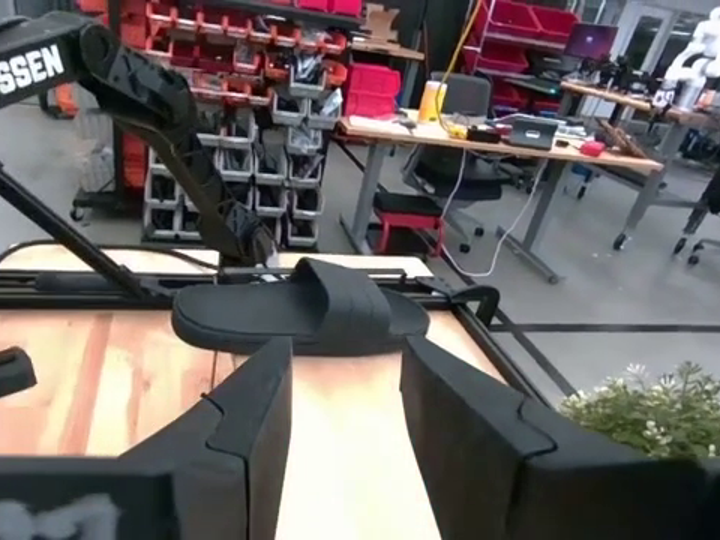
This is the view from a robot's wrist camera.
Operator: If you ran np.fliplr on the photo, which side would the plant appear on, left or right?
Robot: left
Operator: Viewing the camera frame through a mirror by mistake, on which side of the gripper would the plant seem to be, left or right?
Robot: left
